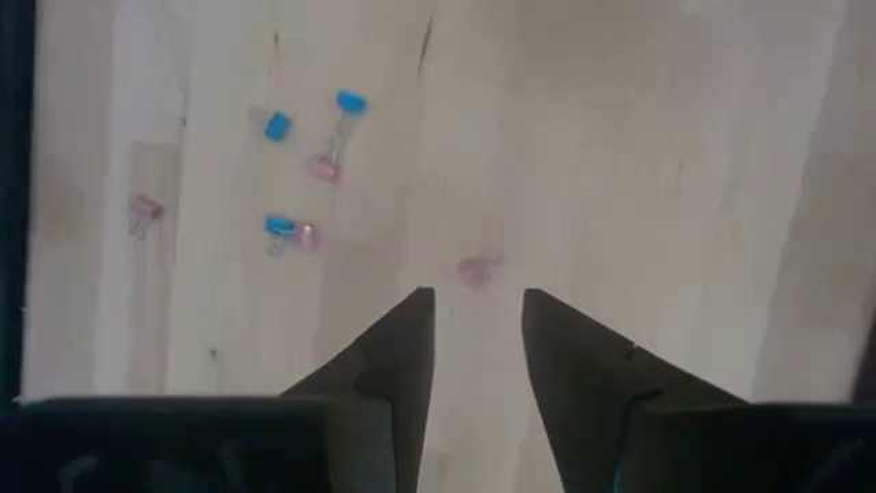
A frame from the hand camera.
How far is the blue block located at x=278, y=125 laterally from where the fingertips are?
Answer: left: 4.1 inches
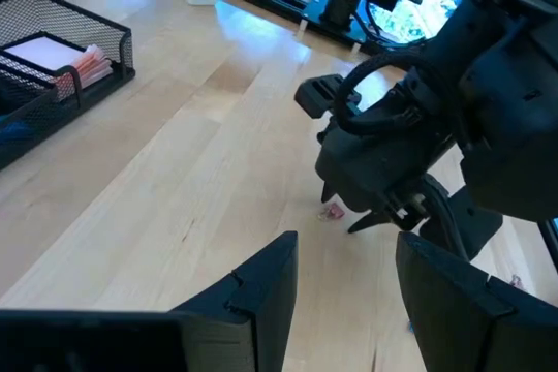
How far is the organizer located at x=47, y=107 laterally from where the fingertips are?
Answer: left: 8.7 inches
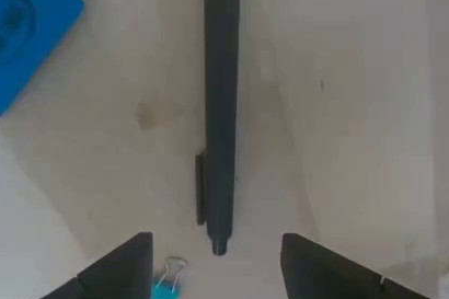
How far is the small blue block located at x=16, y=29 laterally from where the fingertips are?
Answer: left: 2.4 inches
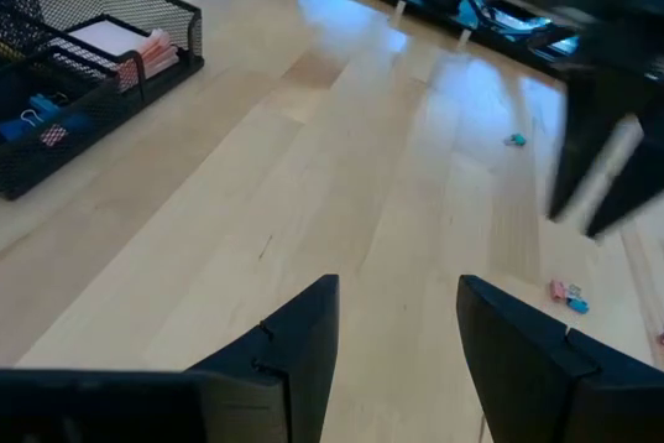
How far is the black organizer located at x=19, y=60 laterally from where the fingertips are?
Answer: left: 9.0 inches
